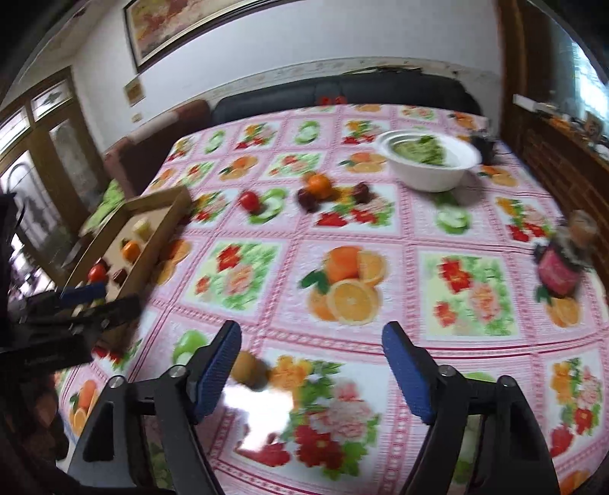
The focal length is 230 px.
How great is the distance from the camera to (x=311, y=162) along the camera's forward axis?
389mm

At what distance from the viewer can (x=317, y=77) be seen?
122.1cm

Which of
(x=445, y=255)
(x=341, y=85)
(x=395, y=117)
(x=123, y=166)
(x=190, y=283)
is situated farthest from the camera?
(x=341, y=85)

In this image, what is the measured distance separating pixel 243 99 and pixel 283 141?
1.314 meters

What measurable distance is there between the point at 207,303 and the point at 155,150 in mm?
1499

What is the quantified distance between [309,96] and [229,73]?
2.578 ft

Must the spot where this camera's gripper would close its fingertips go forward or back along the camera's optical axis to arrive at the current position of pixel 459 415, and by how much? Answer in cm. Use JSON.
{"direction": "back", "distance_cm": 8.3}

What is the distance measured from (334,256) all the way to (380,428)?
0.543ft

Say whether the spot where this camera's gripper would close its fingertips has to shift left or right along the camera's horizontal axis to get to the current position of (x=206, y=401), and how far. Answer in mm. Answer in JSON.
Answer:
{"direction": "left", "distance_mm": 39}

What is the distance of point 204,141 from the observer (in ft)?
1.695

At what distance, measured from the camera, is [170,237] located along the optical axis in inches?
12.47

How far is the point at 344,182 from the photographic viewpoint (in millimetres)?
329

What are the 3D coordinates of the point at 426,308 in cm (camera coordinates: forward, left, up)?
(18.0, -9.8, -3.9)

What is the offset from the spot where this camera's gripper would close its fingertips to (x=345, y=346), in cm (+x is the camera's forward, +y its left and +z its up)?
(4.3, -2.6, -2.9)

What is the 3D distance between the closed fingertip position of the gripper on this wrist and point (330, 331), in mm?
59

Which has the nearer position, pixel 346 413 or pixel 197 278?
pixel 346 413

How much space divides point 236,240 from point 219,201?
0.120 m

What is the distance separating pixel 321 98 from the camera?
116.8 centimetres

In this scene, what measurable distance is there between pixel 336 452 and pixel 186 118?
6.351 feet

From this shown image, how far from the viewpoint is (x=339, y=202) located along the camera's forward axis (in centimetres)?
29.9

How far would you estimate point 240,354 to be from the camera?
0.160 meters

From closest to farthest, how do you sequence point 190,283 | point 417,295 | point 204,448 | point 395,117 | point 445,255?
1. point 204,448
2. point 417,295
3. point 445,255
4. point 190,283
5. point 395,117

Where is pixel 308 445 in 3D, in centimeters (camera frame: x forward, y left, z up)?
(12.2, 0.2, -12.3)

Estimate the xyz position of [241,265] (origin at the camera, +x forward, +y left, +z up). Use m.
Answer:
(0.252, 0.077, -0.004)

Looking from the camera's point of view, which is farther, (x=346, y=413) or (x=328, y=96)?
(x=328, y=96)

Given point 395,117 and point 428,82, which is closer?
point 395,117

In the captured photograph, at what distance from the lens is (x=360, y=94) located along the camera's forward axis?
3.637 ft
